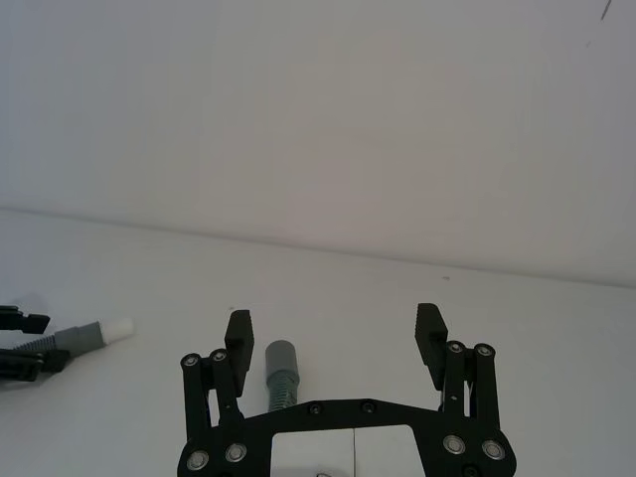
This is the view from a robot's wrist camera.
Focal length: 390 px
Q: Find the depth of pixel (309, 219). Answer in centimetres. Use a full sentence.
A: Relative to the camera, pixel (309, 219) sits at a depth of 57.9 centimetres.
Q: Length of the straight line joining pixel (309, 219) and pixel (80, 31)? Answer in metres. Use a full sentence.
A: The estimated distance from pixel (80, 31) to pixel (309, 219) is 0.379 metres.
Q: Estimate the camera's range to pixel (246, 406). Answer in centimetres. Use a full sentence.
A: Seen from the camera, pixel (246, 406) lies at a depth of 34.7 centimetres.
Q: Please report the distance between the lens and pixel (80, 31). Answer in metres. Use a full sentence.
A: The range from the camera to pixel (80, 31) is 0.486 metres.
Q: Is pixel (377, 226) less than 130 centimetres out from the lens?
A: Yep.
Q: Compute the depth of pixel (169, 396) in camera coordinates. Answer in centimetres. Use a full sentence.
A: The estimated depth of pixel (169, 396) from the camera is 35.9 centimetres.
